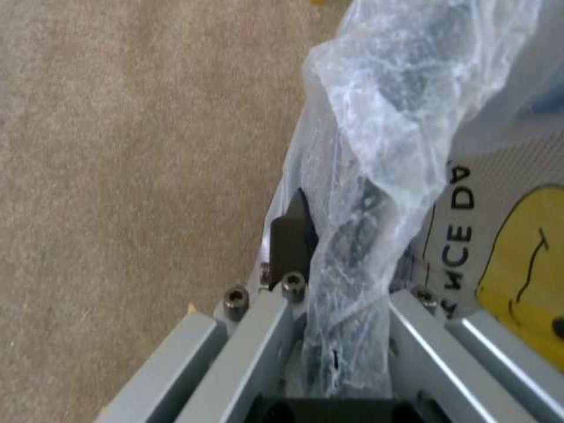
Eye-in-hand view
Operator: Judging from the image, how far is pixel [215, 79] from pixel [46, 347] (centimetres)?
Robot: around 36.3 cm
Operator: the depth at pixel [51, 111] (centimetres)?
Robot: around 42.2 cm
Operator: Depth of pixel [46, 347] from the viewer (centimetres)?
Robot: around 35.1 cm
